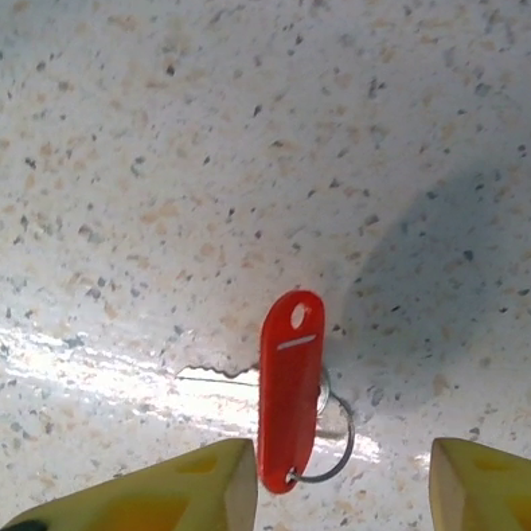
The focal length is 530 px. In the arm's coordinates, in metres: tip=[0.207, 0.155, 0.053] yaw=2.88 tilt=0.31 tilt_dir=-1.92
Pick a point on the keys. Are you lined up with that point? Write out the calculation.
Keys: pixel (291, 393)
Spot straight below the gripper: (337, 379)
Error right in the picture ~ -0.011 m
Error up in the picture ~ 0.002 m
Picture right, in the arm's axes = (cos(yaw), sin(yaw)) = (cos(2.88), sin(2.88)) = (-0.966, 0.259)
Picture up, in the arm's axes = (-sin(yaw), cos(yaw)) = (-0.259, -0.966)
Move = error right * picture right + error up * picture up = -0.011 * (-0.966, 0.259) + 0.002 * (-0.259, -0.966) = (0.010, -0.005) m
Goal = tip + move = (0.207, 0.155) + (0.010, -0.005) = (0.217, 0.150) m
Distance to move = sqrt(0.010**2 + (-0.005)**2) = 0.011 m
Lined up (within 0.02 m)? 0.011 < 0.02, so yes
